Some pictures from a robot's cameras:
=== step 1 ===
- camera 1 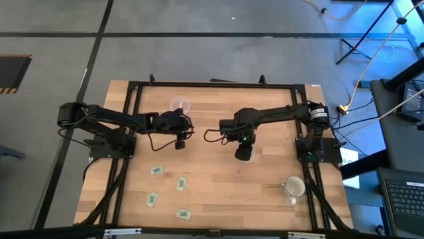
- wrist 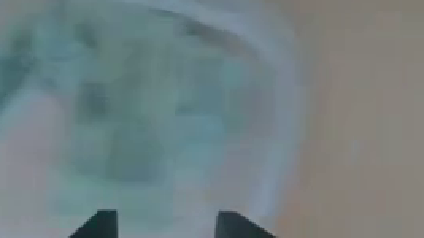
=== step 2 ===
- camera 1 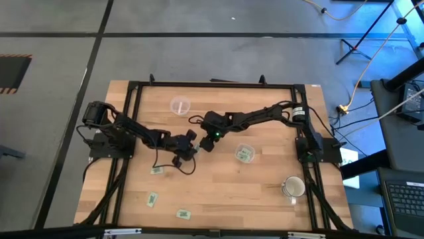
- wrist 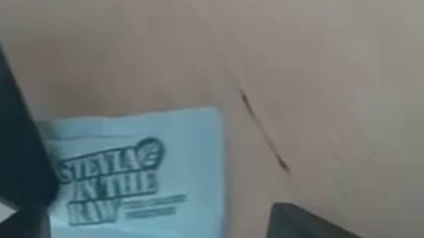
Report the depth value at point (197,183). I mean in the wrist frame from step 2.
119 millimeters.

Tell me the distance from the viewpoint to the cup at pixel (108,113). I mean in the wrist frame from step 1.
169 millimeters.

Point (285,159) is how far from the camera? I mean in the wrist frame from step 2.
112 millimeters.

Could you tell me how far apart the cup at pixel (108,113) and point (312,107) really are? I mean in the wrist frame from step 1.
65 millimeters.

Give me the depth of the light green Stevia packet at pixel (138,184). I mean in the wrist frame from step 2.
124 millimeters.

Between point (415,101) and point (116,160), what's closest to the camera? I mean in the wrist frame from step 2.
Point (415,101).

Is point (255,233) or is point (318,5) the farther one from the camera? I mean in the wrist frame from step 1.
Point (318,5).

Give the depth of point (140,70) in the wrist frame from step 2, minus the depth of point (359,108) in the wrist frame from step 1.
-42 millimeters.

